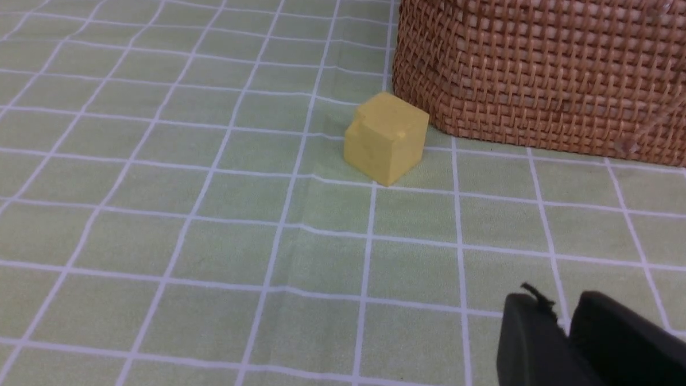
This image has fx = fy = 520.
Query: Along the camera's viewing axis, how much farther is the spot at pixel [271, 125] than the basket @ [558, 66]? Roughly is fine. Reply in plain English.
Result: Approximately 47 millimeters.
